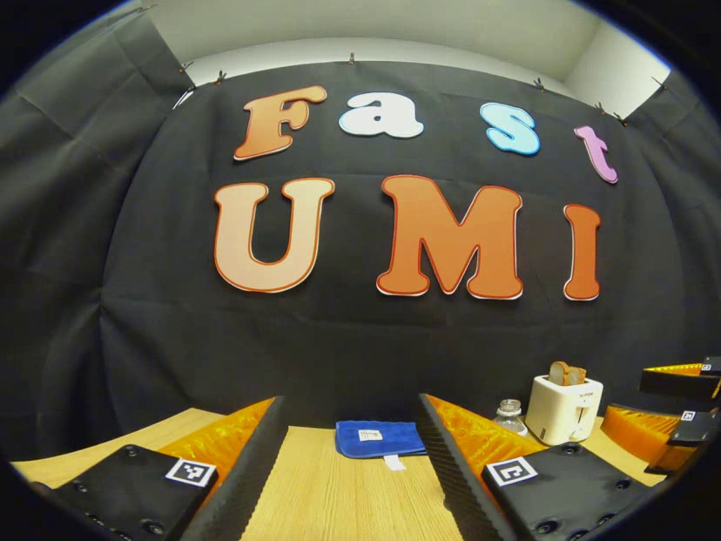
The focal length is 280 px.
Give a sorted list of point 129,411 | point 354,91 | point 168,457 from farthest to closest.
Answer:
point 354,91 → point 129,411 → point 168,457

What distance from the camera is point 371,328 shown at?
2.068ft

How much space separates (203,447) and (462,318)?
62.3cm

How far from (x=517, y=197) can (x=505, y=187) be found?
44 millimetres

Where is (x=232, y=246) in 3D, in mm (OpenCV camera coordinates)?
(-321, -70, 645)

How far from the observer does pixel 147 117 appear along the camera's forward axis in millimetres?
595

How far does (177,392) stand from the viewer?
1.924 feet

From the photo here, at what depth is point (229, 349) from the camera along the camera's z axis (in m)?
0.62

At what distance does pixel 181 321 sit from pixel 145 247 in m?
0.25

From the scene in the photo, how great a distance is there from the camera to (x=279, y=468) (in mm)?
385

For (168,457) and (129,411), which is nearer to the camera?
(168,457)

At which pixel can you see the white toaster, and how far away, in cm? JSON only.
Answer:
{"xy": [563, 409], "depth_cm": 38.3}

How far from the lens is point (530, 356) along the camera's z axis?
58.6 centimetres

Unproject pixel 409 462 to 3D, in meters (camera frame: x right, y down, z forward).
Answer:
(0.107, 0.442, 0.437)

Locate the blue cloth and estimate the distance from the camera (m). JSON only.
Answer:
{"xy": [378, 439], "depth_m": 0.517}

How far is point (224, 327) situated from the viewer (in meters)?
0.62

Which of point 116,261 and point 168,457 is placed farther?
point 116,261

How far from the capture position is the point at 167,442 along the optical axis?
367 millimetres

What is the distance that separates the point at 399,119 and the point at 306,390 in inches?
34.77

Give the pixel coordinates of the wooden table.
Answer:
(348, 513)
